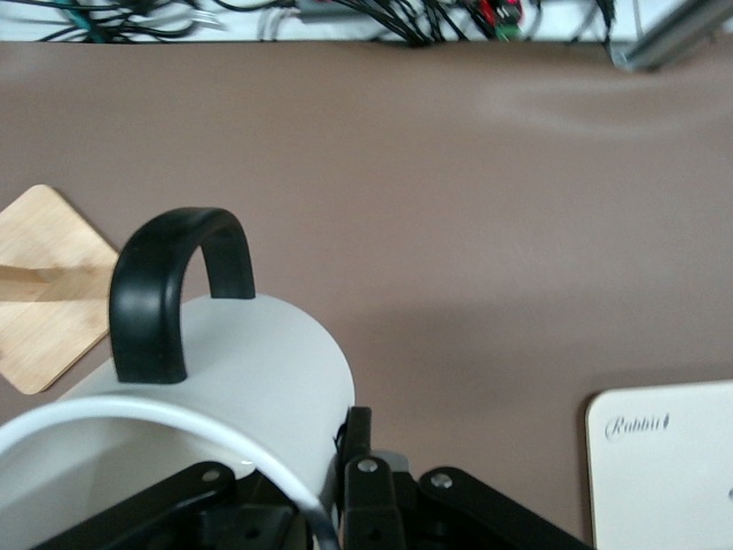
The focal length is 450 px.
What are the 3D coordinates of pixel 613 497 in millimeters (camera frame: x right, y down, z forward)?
(289, 259, 522)

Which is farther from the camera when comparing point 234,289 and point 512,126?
point 512,126

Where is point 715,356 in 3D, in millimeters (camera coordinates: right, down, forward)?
(439, 98, 559)

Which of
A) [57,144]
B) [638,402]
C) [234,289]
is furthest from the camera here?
[638,402]

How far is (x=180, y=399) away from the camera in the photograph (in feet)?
0.350

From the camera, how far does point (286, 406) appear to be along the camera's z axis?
0.401ft

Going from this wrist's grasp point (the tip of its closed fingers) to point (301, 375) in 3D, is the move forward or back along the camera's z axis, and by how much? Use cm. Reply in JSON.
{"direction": "back", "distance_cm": 2.5}

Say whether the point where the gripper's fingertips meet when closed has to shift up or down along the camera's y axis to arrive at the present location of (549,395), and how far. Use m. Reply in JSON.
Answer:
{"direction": "down", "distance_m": 0.076}

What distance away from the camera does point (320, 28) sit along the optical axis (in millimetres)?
529

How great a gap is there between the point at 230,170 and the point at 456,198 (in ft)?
0.859

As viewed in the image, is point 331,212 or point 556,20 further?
point 556,20

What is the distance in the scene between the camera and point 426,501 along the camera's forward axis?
10.8 centimetres

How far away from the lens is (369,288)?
19.98 inches

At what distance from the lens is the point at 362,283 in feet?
1.663

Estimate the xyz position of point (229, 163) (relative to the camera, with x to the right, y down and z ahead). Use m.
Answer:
(-0.157, -0.131, 0.496)

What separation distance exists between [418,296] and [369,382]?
113mm

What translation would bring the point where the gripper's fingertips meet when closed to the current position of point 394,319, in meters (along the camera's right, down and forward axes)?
(0.038, -0.017, 0.345)

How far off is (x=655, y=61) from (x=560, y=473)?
51.6 cm

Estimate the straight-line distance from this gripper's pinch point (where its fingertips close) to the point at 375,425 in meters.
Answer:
0.349

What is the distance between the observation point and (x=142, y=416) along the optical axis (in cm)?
10.3

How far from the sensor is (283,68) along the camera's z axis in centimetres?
51.1

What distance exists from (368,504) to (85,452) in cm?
10.4

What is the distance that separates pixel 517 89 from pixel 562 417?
1.322 ft

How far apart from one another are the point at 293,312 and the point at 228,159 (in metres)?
0.382

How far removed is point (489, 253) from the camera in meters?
0.529

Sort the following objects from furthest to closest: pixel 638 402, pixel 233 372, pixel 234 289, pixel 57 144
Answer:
pixel 638 402, pixel 57 144, pixel 234 289, pixel 233 372

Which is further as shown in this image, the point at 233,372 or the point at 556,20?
the point at 556,20
